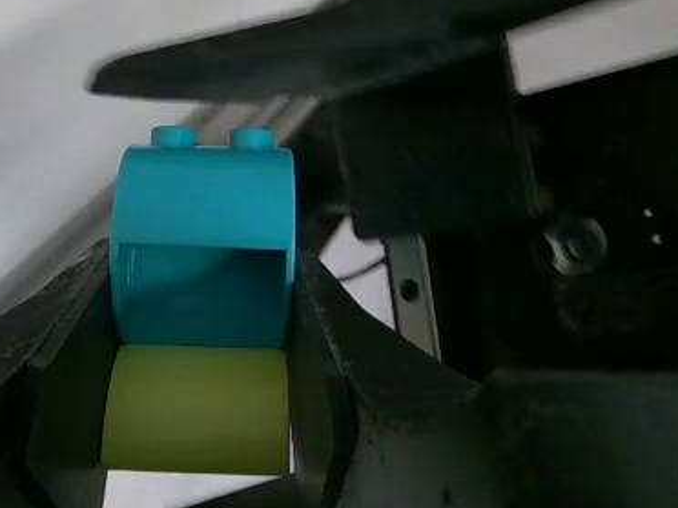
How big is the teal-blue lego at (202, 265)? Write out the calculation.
Physical size ≈ 3.6 cm
Edge pixels: (199, 344), (207, 147)
Size in pixels = √((207 − 199)² + (344 − 147)²) = 197 px
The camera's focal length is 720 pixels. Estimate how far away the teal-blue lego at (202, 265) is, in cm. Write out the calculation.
Distance from the camera = focal length × physical size ÷ size in pixels = 720 × 3.6 ÷ 197 = 13.2 cm
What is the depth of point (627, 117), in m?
0.154
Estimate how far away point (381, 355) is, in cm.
8.7
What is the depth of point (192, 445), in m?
0.119
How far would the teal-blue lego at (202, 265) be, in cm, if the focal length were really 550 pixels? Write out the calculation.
Distance from the camera = focal length × physical size ÷ size in pixels = 550 × 3.6 ÷ 197 = 10.1 cm
